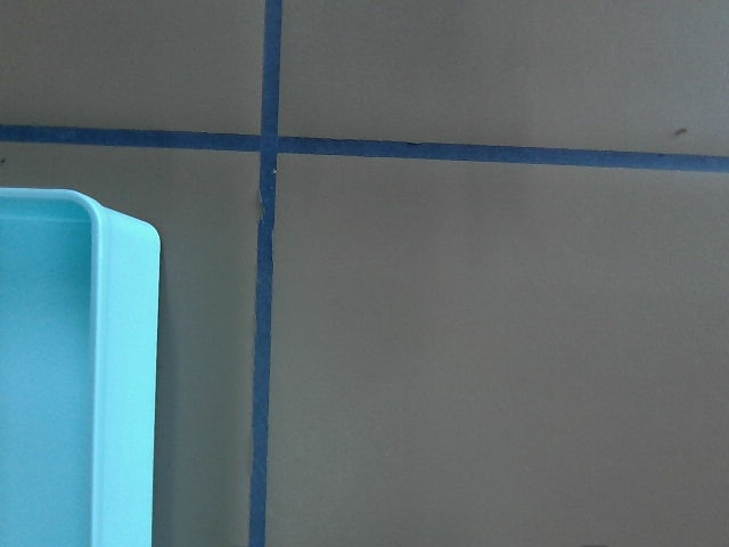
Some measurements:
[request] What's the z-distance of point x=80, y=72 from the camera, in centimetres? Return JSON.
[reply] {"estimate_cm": 31.8}
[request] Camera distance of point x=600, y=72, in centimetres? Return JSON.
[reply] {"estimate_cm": 33.1}
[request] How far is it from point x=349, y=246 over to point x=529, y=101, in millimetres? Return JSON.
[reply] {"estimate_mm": 145}
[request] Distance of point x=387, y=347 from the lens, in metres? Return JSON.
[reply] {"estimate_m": 0.333}
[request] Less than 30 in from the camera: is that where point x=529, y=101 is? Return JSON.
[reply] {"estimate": true}
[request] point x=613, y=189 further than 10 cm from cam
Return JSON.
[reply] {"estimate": true}
